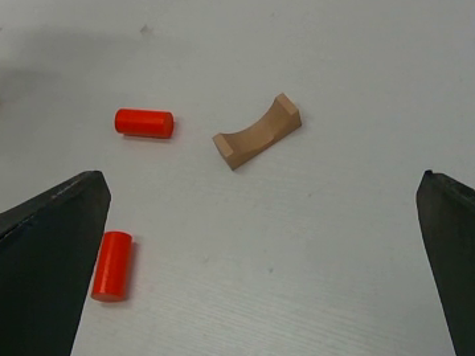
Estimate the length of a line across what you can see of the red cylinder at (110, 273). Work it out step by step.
Physical size ≈ 5.0 cm
Opposite edges: (107, 300), (117, 232)
Size in pixels = √((117 − 107)² + (300 − 232)²) = 69 px
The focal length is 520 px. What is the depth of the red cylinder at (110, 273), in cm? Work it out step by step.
Depth = focal length × physical size / size in pixels = 520 × 5.0 / 69 = 37.7 cm
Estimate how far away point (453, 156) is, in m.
0.420
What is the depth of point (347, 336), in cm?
35.9
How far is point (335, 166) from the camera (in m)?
0.435
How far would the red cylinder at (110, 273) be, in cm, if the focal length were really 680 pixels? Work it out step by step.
Depth = focal length × physical size / size in pixels = 680 × 5.0 / 69 = 49.3 cm
